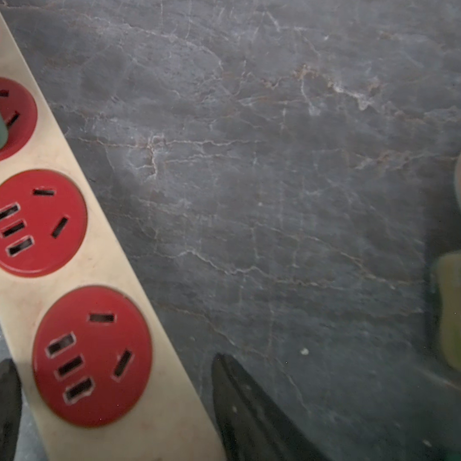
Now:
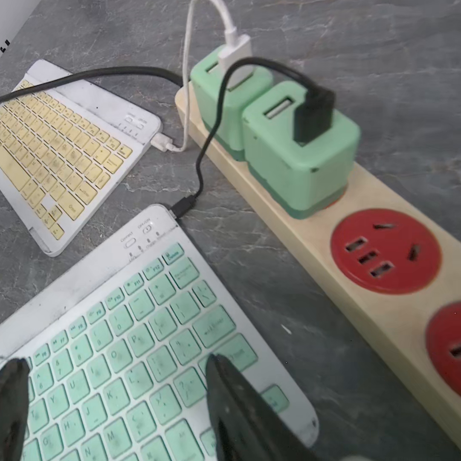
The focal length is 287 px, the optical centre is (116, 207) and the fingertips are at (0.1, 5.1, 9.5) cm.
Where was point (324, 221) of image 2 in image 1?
out of view
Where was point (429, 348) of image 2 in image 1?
[35, 342]
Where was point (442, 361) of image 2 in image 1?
[39, 358]
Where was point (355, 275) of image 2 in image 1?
out of view
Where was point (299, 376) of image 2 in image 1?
out of view
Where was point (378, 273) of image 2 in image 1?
[16, 250]
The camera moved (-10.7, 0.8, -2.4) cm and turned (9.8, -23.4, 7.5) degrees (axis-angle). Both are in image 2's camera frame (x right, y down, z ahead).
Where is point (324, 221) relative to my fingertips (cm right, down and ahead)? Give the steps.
In image 1: out of view, so can't triangulate
Depth by eye ~ 14.1 cm
Right of the camera = (x - centre x) * depth / focal length = (324 - 116) * 14.1 / 287 = 10.2 cm
Down from the camera = (y - centre y) * depth / focal length = (221 - 207) * 14.1 / 287 = 0.7 cm
From the fingertips = (right, down, depth) - fingertips = (10.2, 0.7, 14.1) - (0.1, 5.1, 9.5) = (10.1, -4.4, 4.6) cm
Would the fingertips close on that exact spot? no
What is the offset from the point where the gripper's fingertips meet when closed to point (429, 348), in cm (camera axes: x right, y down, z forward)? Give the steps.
In image 1: (35, 342)
Lens distortion: small
Corrected for the turn = (35, 342) rotated by (-9.8, 23.4, -7.5) degrees = (176, 407)
Shift in x = 176 - 429 = -253 px
Pixels from centre = 176 - 116 = 60 px
Depth = (focal length * move right - pixels from centre * move ahead) / shift = (287 * (-10.7) - 60 * (-2.4)) / (-253) = (-3070.9 - (-144)) / (-253) = -2926.9 / (-253) = 11.6 cm
Right of the camera ~ 12.7 cm
Down from the camera ~ 5.3 cm
From the fingertips = (right, down, depth) - fingertips = (12.7, 5.3, 11.6) - (0.1, 5.1, 9.5) = (12.6, 0.2, 2.1) cm
Would the fingertips close on that exact spot? no
